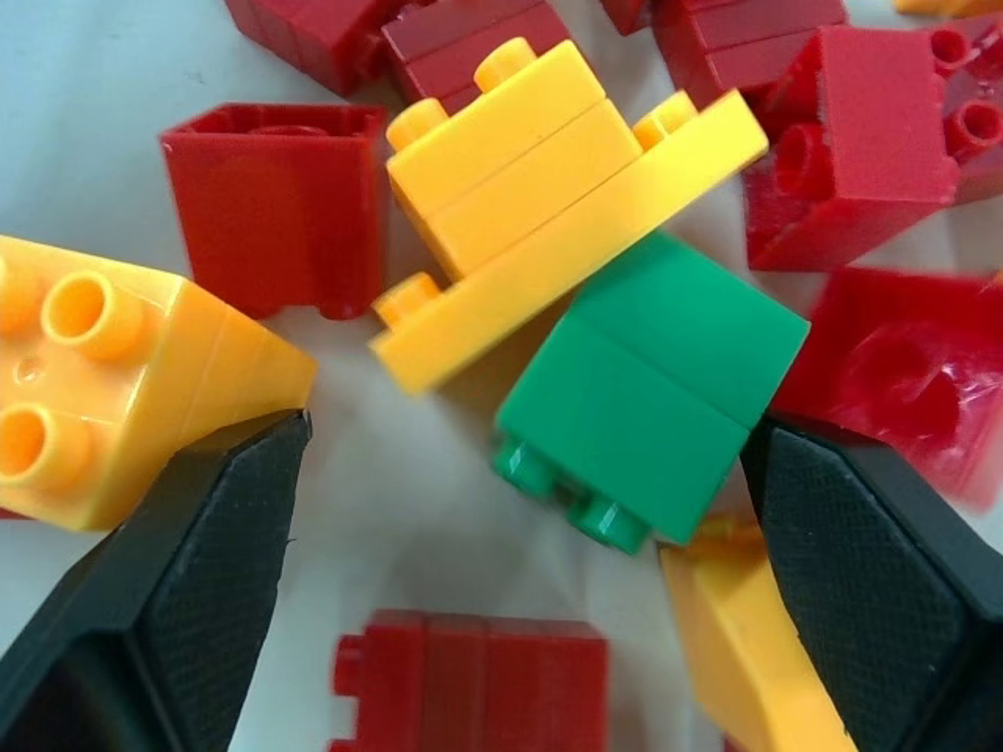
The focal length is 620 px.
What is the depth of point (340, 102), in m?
0.116
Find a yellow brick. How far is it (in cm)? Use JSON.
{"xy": [547, 204], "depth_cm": 8.8}
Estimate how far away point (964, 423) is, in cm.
9.3
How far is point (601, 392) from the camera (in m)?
0.089
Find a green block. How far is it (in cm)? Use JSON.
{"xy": [651, 398], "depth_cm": 8.9}
